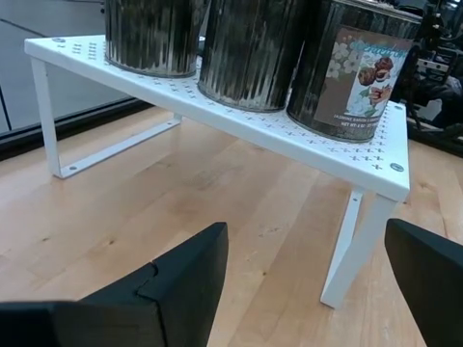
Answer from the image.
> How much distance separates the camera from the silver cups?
Roughly 0.212 m
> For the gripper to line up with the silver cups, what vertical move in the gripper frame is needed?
Up 0.065 m
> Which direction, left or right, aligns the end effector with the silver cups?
Left
